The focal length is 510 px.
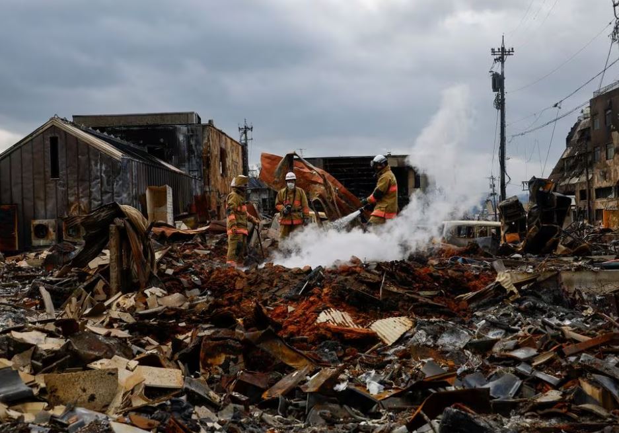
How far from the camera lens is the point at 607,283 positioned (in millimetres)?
7816

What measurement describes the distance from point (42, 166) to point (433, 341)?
47.7 ft

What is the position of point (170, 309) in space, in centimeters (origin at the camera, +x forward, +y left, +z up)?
(698, 189, -127)

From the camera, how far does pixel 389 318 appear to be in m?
6.86

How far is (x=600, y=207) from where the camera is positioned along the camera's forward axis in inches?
1677

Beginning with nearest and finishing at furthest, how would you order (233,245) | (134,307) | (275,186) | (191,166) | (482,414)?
1. (482,414)
2. (134,307)
3. (233,245)
4. (275,186)
5. (191,166)

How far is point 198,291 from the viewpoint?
27.8 ft

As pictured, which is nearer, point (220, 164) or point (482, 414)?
point (482, 414)

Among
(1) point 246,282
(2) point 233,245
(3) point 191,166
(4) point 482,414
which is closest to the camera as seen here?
(4) point 482,414

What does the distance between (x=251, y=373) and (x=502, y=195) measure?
28279mm

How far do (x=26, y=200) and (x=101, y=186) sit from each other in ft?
8.49

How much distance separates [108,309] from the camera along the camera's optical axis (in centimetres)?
722

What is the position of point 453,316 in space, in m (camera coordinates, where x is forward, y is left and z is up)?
(7.12, -2.00, -1.39)

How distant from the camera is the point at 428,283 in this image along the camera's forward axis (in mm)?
8180

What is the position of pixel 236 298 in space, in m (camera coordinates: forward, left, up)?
(7.95, 1.14, -1.27)

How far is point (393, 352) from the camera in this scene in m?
5.95

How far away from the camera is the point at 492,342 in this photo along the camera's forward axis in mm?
5840

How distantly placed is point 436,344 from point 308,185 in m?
10.1

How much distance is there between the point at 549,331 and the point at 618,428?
230 cm

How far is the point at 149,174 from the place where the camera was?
17656 mm

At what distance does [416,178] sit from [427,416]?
16987mm

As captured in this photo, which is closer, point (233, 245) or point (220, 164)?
point (233, 245)

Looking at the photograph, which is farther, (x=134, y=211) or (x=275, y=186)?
(x=275, y=186)
